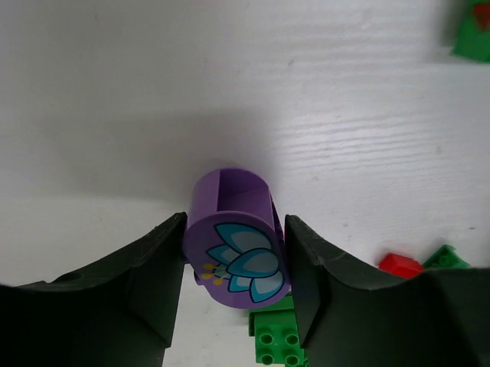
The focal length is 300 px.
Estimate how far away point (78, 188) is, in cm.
14.3
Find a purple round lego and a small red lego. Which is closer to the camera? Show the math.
Purple round lego: at (233, 240), depth: about 11.9 cm
Small red lego: at (403, 267), depth: about 18.2 cm
Comparison: 11.9 < 18.2
Closer: purple round lego
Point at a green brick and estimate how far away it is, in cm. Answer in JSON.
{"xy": [445, 259], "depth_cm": 18.7}
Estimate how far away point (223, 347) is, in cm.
23.8
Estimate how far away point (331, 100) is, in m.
0.127
